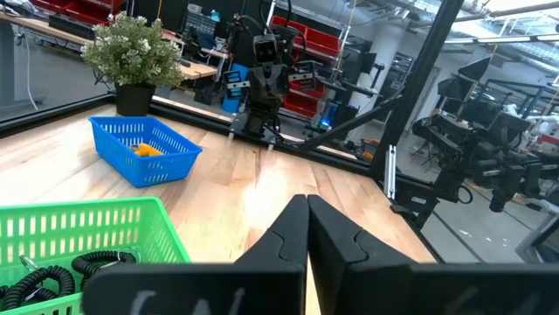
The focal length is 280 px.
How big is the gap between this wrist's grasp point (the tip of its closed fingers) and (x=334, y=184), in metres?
0.583

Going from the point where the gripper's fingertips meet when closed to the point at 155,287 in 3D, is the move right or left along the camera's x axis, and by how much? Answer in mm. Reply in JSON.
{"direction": "left", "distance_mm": 25}

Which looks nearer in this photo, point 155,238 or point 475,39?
point 155,238

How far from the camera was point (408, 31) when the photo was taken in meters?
4.284

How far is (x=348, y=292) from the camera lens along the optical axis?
6.0cm

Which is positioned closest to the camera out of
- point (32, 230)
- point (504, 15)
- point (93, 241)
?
point (32, 230)

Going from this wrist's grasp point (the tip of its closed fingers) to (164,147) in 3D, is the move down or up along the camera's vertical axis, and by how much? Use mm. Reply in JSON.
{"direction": "up", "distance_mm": 42}

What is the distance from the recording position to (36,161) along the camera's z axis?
38.8 cm

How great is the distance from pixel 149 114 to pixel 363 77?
425.6 cm

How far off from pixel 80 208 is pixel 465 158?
89.9 cm

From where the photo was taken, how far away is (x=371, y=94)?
13.846 ft

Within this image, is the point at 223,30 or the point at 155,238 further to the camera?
the point at 223,30

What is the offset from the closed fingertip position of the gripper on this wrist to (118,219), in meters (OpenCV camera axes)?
(-0.179, 0.042, 0.180)

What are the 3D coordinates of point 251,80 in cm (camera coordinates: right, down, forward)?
(-6.2, -16.4, 58.6)

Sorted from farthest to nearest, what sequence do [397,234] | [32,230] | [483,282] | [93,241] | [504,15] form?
[504,15], [397,234], [93,241], [32,230], [483,282]

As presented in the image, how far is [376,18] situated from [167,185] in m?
4.869

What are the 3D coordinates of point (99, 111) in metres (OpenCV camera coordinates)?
(-0.413, -0.109, 0.634)

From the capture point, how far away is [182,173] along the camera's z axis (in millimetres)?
465

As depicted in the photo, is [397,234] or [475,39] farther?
[475,39]

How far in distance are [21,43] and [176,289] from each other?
317.3 cm

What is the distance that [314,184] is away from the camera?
2.094 ft

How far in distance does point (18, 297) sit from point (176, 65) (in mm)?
548

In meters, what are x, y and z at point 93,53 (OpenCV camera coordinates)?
(-0.380, -0.213, 0.563)

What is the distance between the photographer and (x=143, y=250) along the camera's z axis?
0.301 metres

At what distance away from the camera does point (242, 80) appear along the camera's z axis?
1.986 feet

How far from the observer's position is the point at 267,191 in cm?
53.4

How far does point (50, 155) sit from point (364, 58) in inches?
178.03
